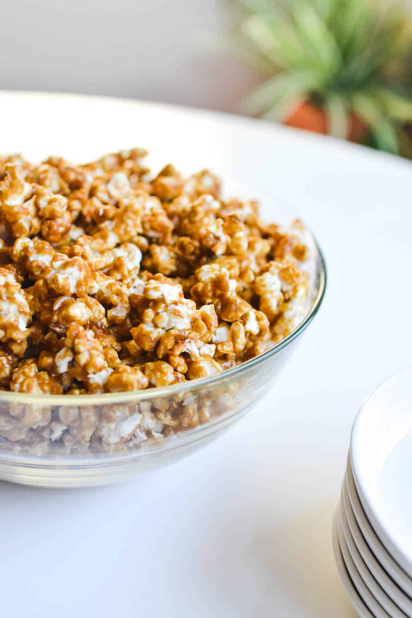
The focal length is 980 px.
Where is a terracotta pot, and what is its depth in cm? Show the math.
Location: (320, 122)
Endpoints: (291, 114), (367, 132)
Apparent size = √((367 − 291)² + (132 − 114)²) = 78 px
Physical size ≈ 13.0 cm
Depth = focal length × physical size / apparent size = 980 × 13.0 / 78 = 163.3 cm
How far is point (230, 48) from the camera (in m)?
1.722
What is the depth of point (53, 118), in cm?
105.0
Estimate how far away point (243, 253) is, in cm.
83.8
